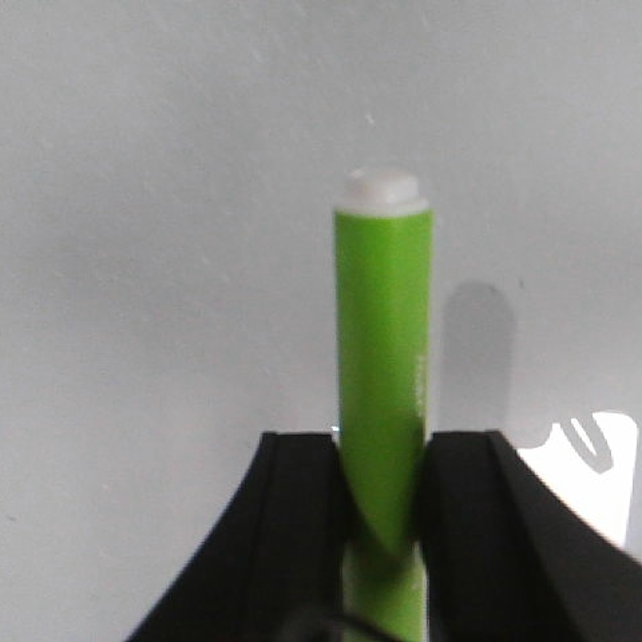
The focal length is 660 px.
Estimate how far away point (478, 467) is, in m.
0.102
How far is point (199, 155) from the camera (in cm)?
15.0
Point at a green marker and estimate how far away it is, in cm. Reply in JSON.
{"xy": [383, 220], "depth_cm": 9.0}
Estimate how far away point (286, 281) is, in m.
0.153
